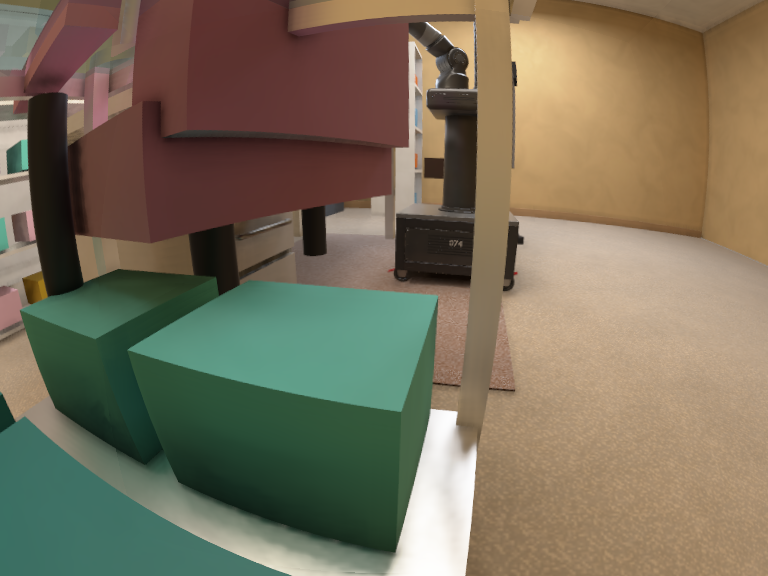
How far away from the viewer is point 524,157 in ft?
12.673

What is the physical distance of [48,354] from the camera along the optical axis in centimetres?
28.4

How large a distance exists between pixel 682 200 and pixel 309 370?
16.940 feet

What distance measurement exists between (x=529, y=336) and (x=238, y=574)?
1106 mm

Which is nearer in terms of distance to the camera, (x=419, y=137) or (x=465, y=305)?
(x=465, y=305)

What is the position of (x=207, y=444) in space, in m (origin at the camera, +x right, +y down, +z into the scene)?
(-0.132, 0.117, 0.233)

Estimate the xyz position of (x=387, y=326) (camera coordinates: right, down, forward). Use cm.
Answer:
(0.3, 2.9, 27.7)

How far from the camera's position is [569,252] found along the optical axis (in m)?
2.226

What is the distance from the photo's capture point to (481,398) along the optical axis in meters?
0.361

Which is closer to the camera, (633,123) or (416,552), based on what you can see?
(416,552)

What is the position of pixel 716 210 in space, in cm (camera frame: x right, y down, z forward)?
(413.5, -96.4, 309.6)

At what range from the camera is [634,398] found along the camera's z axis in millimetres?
716

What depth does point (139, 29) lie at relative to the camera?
24.8 centimetres

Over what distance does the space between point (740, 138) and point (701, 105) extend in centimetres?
84.3

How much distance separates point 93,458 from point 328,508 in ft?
0.945

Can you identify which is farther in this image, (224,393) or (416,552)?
(416,552)

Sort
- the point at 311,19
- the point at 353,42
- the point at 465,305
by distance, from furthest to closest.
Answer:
the point at 465,305, the point at 353,42, the point at 311,19

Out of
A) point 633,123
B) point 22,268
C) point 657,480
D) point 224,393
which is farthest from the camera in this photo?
point 633,123

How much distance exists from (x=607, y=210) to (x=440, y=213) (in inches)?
135.69

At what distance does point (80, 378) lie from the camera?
0.270 meters

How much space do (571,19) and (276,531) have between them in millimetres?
5070

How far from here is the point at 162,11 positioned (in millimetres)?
228

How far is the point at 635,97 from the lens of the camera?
323.5 centimetres
